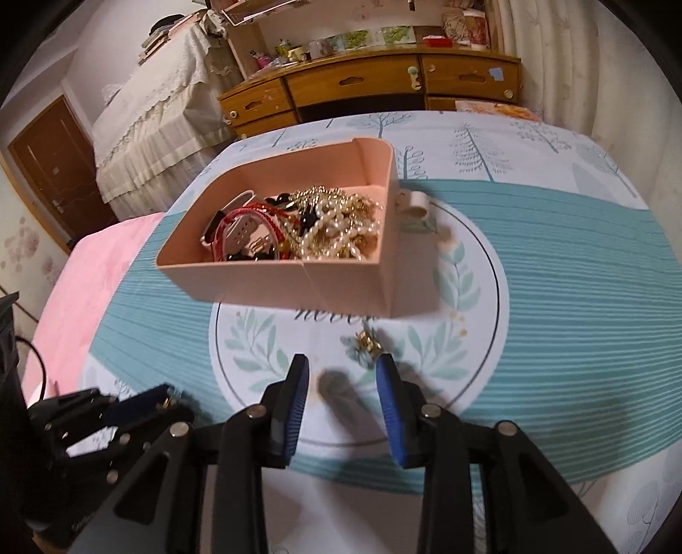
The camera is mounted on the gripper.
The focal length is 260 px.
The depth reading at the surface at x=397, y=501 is 3.6 inches.
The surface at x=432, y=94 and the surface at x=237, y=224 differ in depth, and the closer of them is the surface at x=237, y=224.
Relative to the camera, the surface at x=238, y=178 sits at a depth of 8.9 inches.
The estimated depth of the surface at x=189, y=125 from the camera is 33.0 inches.
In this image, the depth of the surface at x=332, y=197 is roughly 7.3 inches.
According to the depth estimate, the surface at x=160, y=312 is 7.9 inches from the camera.
